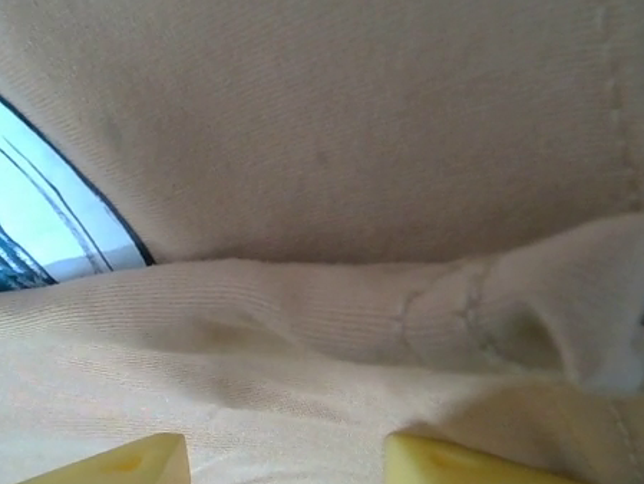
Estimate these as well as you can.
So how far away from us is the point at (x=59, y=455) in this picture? 141 mm.
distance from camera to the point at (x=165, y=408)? 103 mm.
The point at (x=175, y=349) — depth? 86 mm.
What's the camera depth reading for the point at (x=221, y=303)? 72 mm.
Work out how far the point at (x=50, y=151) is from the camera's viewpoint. 73 mm.
